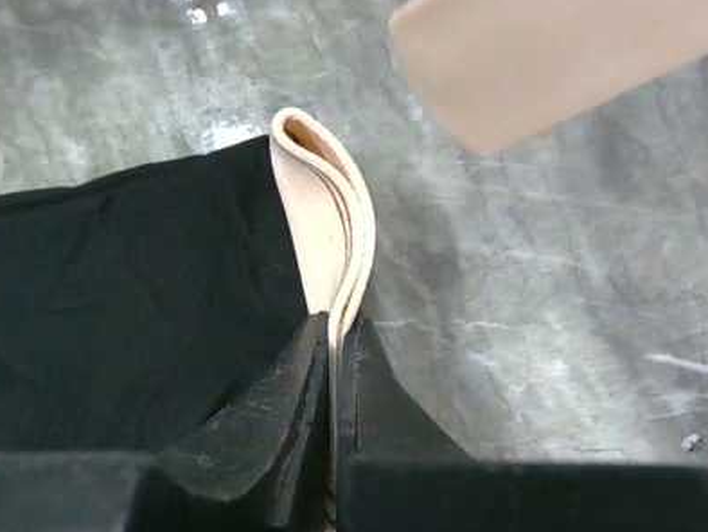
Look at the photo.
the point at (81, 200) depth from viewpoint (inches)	7.3
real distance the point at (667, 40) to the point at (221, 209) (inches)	5.2
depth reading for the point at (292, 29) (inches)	7.1
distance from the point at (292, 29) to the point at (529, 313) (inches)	3.7
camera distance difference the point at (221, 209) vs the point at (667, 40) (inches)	4.5
